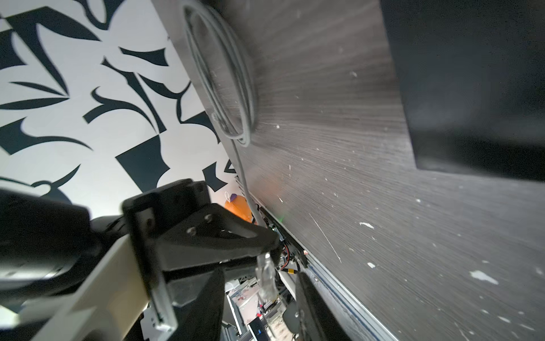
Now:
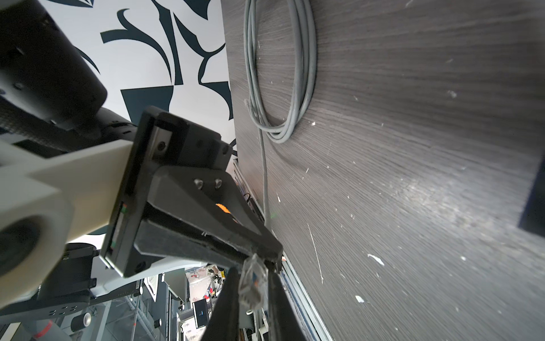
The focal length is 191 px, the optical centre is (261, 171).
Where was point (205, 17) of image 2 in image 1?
[165, 64]
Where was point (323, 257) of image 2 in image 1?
[332, 239]
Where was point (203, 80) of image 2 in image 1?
[182, 119]
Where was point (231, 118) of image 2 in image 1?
[219, 141]
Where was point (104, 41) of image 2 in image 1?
[88, 122]
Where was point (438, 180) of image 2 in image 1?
[375, 144]
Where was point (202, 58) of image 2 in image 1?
[175, 100]
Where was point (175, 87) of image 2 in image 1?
[160, 135]
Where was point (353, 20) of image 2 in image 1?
[269, 36]
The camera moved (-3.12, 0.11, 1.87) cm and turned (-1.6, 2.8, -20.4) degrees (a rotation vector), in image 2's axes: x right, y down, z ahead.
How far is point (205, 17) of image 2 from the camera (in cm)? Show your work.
In image 1: (165, 64)
Lens distortion: small, but non-square pixels can throw off triangulation
Depth by eye ~ 51.5 cm
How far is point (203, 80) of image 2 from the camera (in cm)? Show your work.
In image 1: (182, 119)
Lens distortion: small
Corrected for the turn = (182, 119) rotated by (1.6, -2.8, 20.4) degrees = (195, 86)
Parallax in x = 195 - 203 = -8 px, too small to triangulate
Depth by eye ~ 57.7 cm
